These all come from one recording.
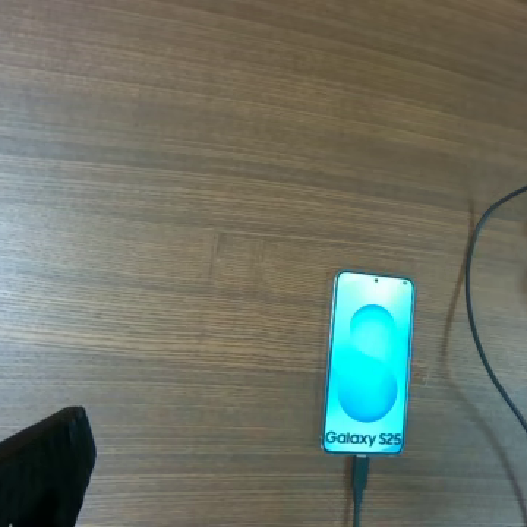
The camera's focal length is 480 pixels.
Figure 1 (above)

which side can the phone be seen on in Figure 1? Right.
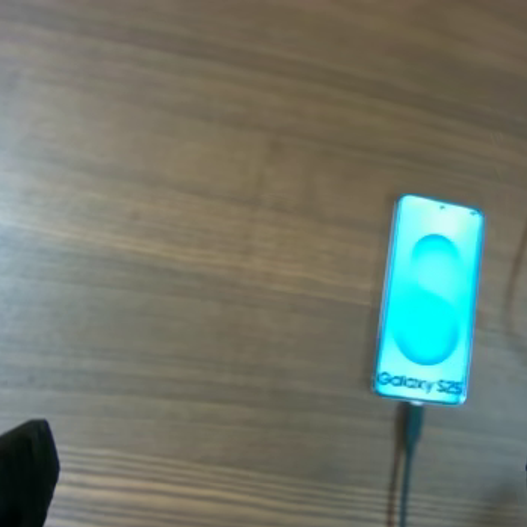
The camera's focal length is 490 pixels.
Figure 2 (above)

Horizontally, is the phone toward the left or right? Right.
